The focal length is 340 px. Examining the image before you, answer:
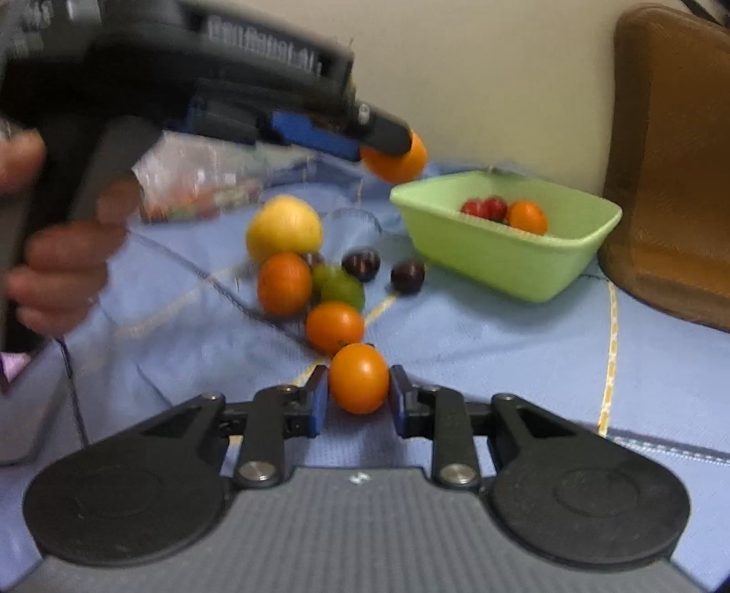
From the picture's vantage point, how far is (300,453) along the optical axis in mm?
136

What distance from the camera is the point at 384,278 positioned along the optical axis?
24.8cm

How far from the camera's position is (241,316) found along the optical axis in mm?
224

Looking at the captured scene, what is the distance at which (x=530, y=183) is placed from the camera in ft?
0.969

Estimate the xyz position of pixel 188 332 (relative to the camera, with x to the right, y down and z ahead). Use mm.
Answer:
(-120, 26, 215)

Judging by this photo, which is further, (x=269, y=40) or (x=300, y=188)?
(x=300, y=188)

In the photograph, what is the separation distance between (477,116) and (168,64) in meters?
0.301

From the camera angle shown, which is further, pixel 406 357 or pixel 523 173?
pixel 523 173

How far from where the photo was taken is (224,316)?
227 millimetres

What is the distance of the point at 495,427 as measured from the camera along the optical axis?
3.13 inches

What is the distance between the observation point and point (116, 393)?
0.558 ft

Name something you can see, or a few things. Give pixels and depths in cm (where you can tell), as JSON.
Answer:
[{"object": "clear bag", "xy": [200, 182]}, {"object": "yellow apple", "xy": [283, 225], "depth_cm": 24.0}, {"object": "blue cloth", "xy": [502, 355], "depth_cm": 17.1}, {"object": "tub", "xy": [502, 264], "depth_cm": 20.3}, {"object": "orange tomato", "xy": [359, 379], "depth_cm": 12.2}]

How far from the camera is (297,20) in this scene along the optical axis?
31.9 cm

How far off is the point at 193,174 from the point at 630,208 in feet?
1.725

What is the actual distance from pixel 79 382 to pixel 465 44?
44.0 cm

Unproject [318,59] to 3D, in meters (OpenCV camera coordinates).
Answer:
(-0.013, -0.076, 0.090)

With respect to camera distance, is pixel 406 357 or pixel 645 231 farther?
pixel 645 231

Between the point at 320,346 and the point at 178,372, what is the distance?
93mm
